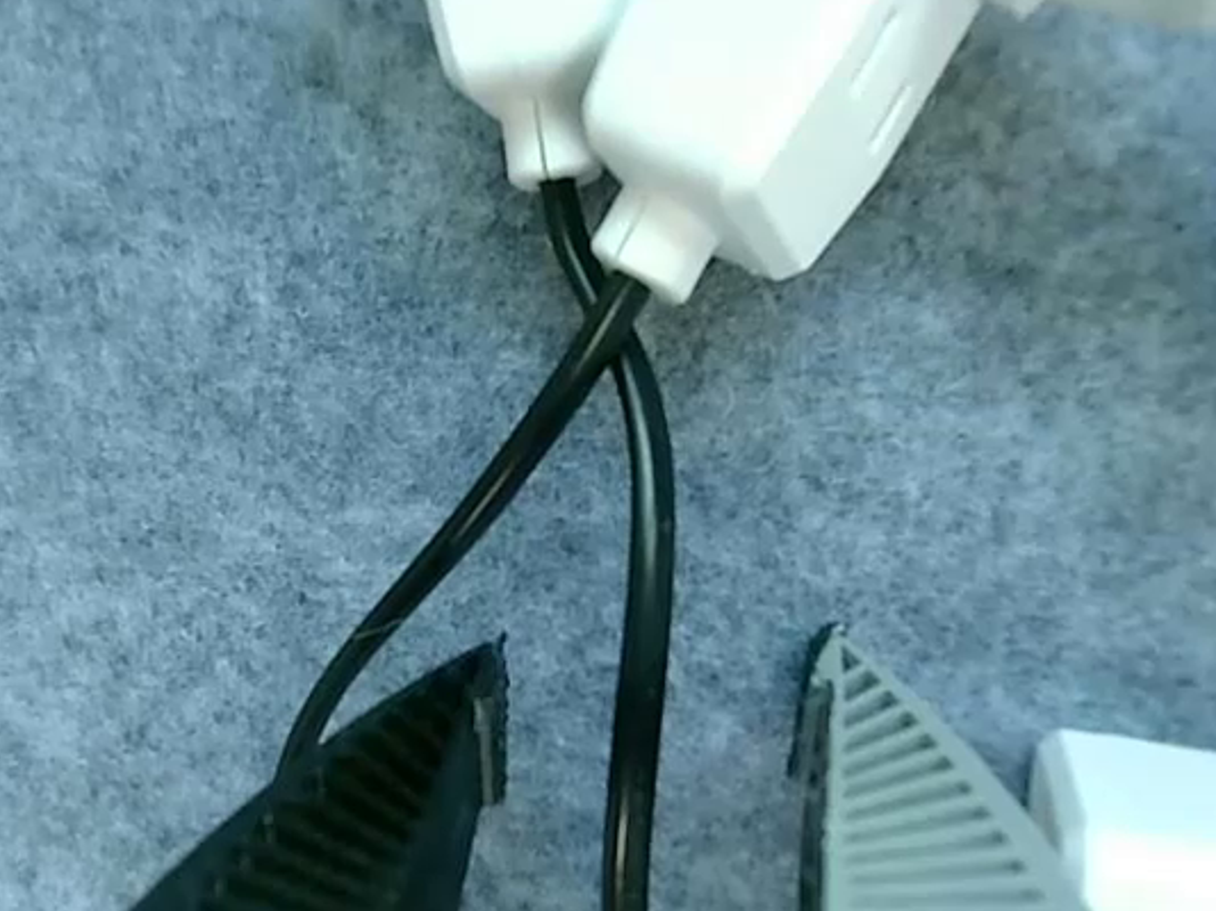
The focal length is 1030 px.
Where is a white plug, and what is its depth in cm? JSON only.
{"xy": [754, 99], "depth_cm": 8.2}
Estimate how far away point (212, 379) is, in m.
0.138
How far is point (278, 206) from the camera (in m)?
0.130
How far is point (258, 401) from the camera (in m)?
0.137
